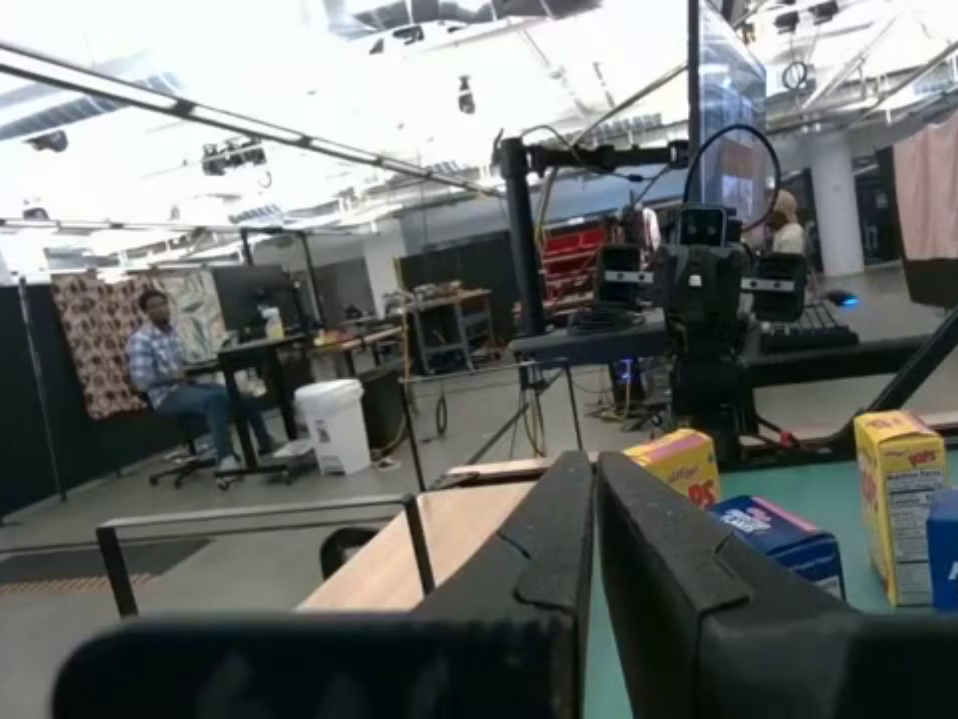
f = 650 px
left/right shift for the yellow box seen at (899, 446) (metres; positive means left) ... -0.23
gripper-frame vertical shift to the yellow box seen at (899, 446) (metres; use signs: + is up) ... -0.14
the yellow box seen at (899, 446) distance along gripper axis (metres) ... 0.29
